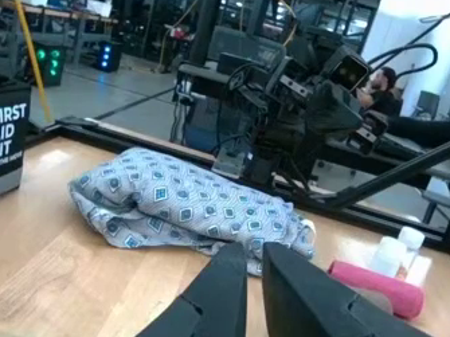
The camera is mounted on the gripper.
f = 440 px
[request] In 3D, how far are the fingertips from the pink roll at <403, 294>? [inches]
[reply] 17 in
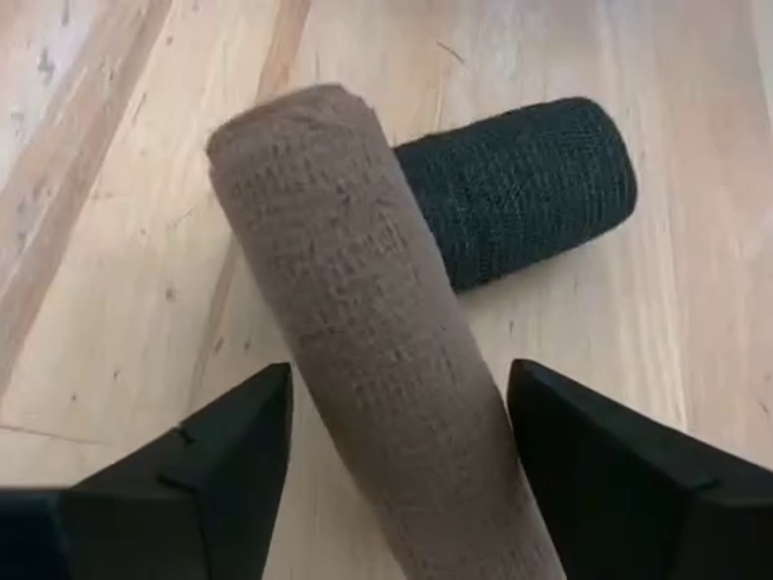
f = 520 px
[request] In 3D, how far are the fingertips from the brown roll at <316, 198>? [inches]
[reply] 2 in
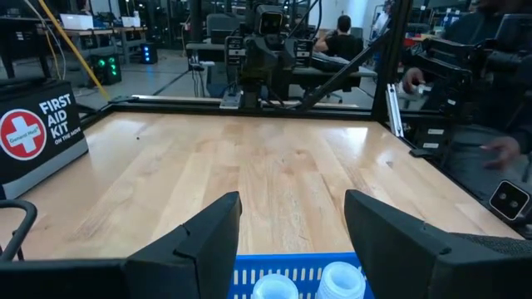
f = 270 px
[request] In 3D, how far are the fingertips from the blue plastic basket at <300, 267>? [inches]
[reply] 5 in
